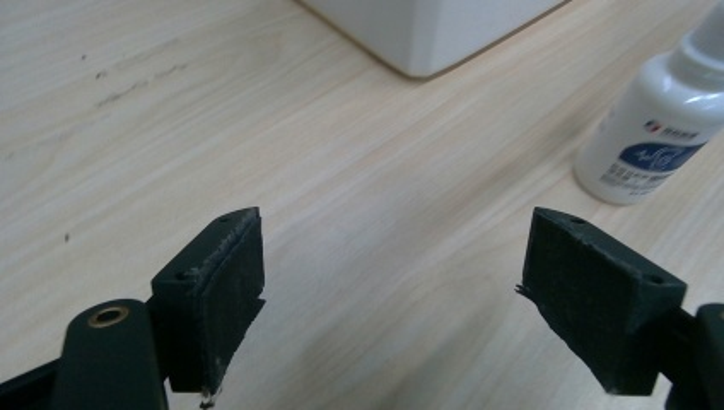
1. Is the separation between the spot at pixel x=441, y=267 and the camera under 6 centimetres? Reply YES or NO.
NO
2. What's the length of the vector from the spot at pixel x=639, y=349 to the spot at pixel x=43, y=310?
182 millimetres
